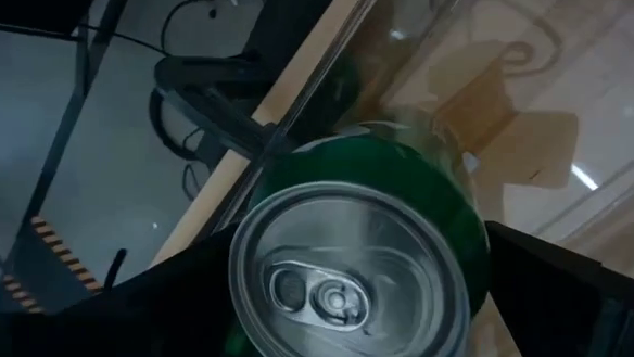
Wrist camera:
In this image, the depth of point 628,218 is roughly 15.4 cm.
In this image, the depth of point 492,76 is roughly 16.1 cm.
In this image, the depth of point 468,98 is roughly 16.6 cm.
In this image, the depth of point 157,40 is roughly 121.1 cm.
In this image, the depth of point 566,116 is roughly 15.3 cm.
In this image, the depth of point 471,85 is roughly 16.5 cm.
